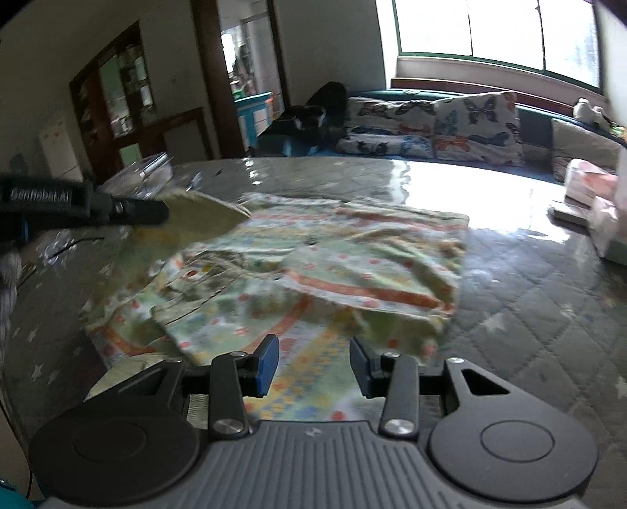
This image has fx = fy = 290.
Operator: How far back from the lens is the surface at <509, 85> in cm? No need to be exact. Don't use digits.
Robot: One hundred sixty-six centimetres.
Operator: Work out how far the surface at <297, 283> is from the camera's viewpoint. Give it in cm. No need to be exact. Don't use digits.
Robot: Twenty-eight centimetres.
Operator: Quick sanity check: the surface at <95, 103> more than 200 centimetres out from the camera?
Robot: Yep.
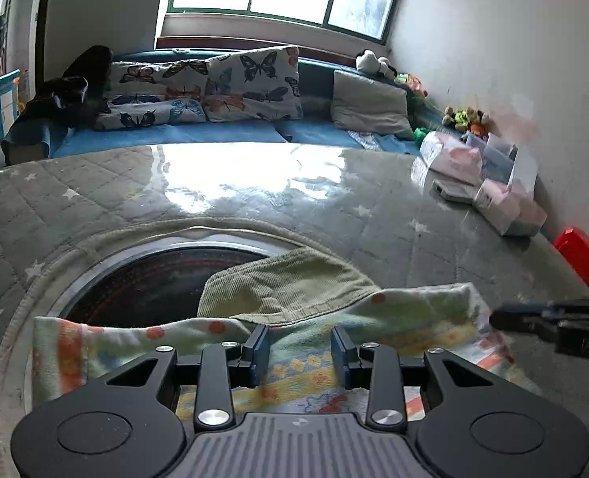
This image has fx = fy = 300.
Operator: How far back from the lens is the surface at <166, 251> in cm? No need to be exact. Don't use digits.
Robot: Twenty-three centimetres.
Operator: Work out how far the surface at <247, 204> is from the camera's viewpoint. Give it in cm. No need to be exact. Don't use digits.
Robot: Thirty centimetres.
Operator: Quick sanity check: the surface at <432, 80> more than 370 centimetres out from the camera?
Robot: Nope.
